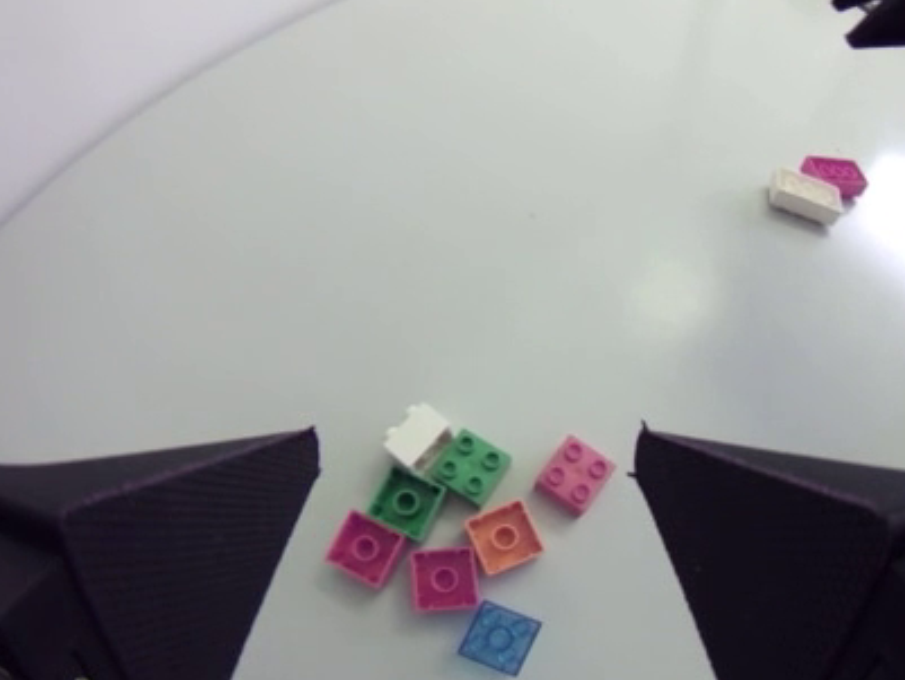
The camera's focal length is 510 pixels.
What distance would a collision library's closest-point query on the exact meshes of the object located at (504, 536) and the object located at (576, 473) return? Approx. 1.2 centimeters.
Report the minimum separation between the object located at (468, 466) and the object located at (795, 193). Approx. 29.4 centimeters.
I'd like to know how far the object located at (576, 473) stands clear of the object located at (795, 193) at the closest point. Approx. 26.0 centimeters.
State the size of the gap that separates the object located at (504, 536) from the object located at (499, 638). Approx. 1.5 centimeters.
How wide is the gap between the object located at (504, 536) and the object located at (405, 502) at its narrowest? Approx. 1.6 centimeters.
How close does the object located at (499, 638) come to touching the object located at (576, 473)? Approx. 5.9 centimeters.
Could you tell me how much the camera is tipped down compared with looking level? Approx. 62 degrees.
